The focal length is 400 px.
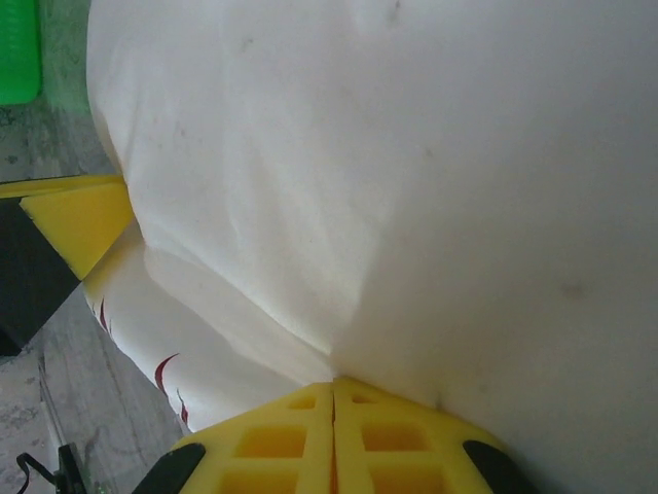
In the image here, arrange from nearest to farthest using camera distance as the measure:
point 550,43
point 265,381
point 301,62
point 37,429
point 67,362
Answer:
1. point 550,43
2. point 301,62
3. point 265,381
4. point 67,362
5. point 37,429

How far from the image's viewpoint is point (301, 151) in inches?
3.33

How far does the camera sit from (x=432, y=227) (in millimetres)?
69

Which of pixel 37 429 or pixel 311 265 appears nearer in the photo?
pixel 311 265

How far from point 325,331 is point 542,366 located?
0.04 m

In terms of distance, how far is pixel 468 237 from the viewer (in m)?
0.07

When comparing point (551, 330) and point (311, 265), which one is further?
point (311, 265)

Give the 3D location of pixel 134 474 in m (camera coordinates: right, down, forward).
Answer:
(-0.131, 0.152, 0.266)

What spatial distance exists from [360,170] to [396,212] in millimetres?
11

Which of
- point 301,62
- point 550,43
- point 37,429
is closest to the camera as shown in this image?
point 550,43

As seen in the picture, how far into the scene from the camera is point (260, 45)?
0.09 metres

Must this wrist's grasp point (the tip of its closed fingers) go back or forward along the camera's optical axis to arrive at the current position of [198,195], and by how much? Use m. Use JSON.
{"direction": "forward", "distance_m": 0.018}

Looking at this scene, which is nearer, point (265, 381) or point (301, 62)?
point (301, 62)

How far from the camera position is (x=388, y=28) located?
0.231ft

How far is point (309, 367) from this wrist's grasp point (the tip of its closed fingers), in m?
0.009

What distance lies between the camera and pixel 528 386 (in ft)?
0.21

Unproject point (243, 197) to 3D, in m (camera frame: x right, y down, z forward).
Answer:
(-0.021, -0.012, 0.098)

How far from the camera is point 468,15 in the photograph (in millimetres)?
65

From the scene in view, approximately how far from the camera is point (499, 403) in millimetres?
67

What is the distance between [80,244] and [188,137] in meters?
0.07

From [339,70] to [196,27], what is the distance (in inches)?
2.06

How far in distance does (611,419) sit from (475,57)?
0.191ft

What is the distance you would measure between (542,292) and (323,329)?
0.147ft

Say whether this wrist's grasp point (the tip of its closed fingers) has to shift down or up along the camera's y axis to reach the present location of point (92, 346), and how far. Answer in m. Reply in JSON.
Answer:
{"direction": "down", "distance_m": 0.045}

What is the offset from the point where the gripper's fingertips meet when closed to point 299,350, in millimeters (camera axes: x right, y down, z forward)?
(-8, -11, 1)

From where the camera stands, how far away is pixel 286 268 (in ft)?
0.30

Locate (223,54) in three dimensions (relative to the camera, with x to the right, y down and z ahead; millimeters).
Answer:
(-26, -47, 97)
